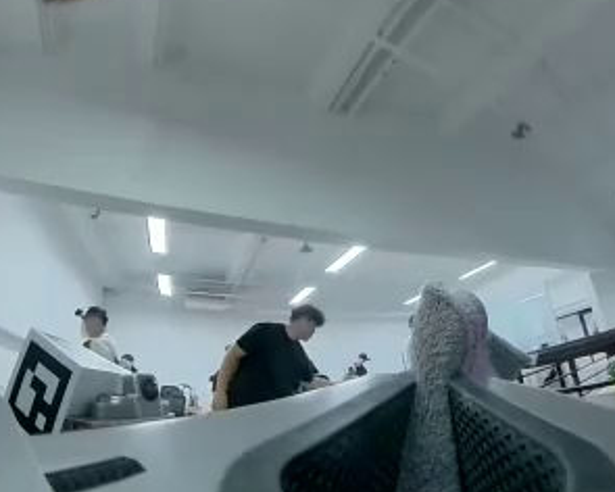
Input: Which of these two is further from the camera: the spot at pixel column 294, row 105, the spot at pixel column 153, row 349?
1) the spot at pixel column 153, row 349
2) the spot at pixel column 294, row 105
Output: 1
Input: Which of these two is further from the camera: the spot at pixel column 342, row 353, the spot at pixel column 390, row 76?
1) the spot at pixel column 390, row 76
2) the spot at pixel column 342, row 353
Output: 2
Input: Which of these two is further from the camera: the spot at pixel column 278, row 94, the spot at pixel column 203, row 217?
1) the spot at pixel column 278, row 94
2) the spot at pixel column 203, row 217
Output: 1
